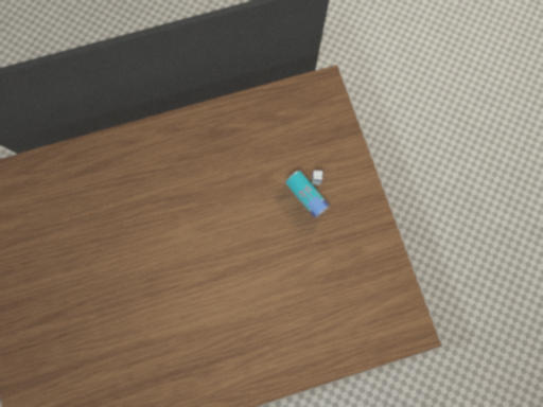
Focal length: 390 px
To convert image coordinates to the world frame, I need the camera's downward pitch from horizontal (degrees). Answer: 78
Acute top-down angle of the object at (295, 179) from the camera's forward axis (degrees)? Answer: 37
